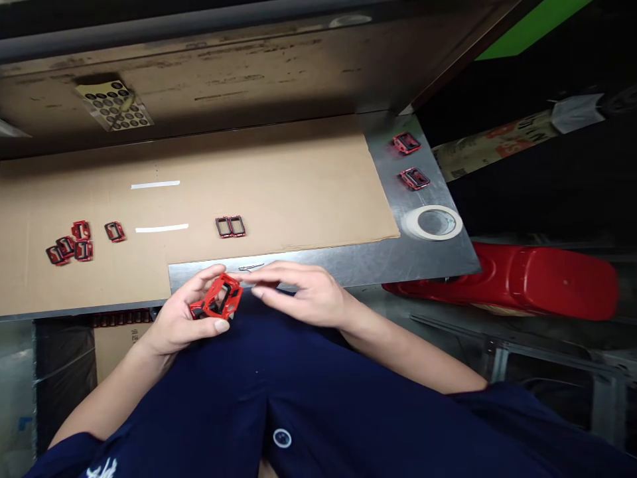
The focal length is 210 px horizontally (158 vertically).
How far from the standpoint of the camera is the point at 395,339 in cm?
28.7

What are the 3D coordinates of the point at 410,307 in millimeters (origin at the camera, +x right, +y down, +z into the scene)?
(470, 517, 1542)

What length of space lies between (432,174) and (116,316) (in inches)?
46.77

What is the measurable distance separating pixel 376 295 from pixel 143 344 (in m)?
1.459

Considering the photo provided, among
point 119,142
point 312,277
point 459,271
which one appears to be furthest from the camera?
point 459,271

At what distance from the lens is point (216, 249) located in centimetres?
45.3

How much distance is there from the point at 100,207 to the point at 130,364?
478 millimetres

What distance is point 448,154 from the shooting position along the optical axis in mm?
1436

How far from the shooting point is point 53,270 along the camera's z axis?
0.306 metres

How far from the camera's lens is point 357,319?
25.9 centimetres

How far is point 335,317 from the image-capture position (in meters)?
0.244

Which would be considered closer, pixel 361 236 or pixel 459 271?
pixel 361 236

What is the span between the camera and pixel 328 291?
0.778ft

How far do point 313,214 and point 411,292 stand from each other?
110.9 cm

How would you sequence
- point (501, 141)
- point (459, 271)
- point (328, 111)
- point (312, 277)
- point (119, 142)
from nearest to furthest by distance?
point (312, 277), point (119, 142), point (328, 111), point (459, 271), point (501, 141)

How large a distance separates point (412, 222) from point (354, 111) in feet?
1.303

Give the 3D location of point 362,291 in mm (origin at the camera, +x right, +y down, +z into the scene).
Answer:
(233, 419, 1515)

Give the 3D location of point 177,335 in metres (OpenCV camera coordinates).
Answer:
(-0.129, 0.127, 0.172)

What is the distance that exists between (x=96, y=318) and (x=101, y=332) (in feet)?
0.244

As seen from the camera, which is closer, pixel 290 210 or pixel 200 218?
pixel 200 218

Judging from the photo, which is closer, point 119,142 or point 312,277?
point 312,277

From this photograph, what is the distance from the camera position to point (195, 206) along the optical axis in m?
0.448

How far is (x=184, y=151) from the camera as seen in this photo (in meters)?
0.453
